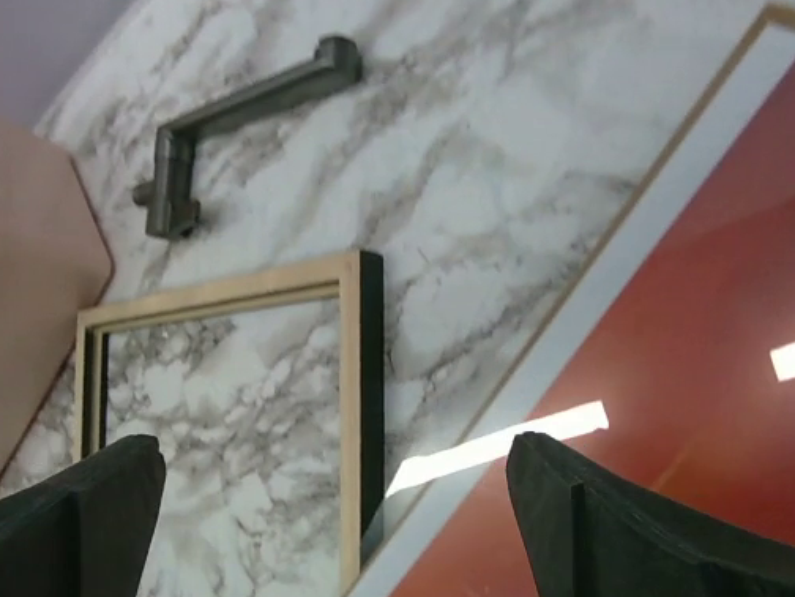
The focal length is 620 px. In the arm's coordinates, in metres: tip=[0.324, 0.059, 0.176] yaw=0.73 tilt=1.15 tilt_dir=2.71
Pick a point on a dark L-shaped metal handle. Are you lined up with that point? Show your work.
Dark L-shaped metal handle: at (333, 70)
Going straight down, the gripper lands at: (591, 441)
Error right in the image ≈ -0.128 m
Error up in the image ≈ 0.214 m
Image right, in the arm's axes = (cos(yaw), sin(yaw)) = (cos(0.73), sin(0.73)) = (0.745, 0.667)
Image up, in the arm's axes = (-sin(yaw), cos(yaw)) = (-0.667, 0.745)
Move = error right * image right + error up * image up = -0.128 * (0.745, 0.667) + 0.214 * (-0.667, 0.745) = (-0.238, 0.074) m
Goal = tip + move = (0.324, 0.059) + (-0.238, 0.074) = (0.086, 0.133) m
Length of the move = sqrt((-0.238)^2 + 0.074^2) = 0.249 m
Lined up (within 0.02 m)? 0.249 >= 0.02, so no
